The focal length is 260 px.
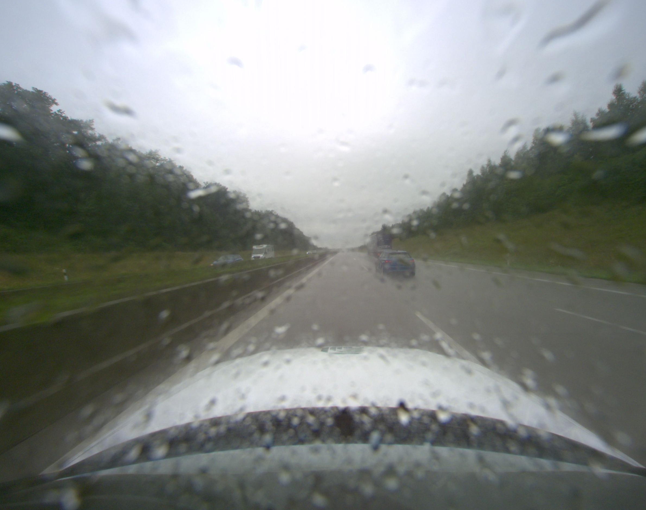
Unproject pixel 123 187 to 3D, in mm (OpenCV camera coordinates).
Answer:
(-34746, -11726, 47900)

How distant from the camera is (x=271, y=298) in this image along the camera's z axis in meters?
8.51

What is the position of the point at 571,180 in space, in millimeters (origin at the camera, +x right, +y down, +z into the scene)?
(29796, -8833, 29339)

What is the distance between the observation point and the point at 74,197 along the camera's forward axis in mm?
51162

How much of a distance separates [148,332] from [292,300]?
4.50m

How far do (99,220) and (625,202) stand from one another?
2646 inches

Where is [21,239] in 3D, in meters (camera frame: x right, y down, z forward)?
(-37.34, -1.97, 35.11)

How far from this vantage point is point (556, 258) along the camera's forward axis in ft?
61.4

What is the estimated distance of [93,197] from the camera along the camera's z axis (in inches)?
1763

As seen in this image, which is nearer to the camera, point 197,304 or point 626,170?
point 197,304

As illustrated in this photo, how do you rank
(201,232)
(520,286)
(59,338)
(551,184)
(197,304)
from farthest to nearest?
1. (201,232)
2. (551,184)
3. (520,286)
4. (197,304)
5. (59,338)

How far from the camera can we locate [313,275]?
51.8 ft

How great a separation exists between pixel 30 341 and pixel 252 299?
526 cm

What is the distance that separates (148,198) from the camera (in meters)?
52.9

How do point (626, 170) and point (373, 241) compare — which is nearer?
point (626, 170)

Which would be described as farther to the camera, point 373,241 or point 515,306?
point 373,241

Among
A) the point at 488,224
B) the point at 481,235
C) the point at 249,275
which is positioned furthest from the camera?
the point at 488,224

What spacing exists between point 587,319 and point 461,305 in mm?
2403

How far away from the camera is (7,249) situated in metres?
32.8

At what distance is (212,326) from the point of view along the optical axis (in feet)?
17.5

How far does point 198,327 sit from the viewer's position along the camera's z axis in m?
4.92

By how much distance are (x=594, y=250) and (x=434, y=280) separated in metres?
14.5

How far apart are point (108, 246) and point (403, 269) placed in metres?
52.1
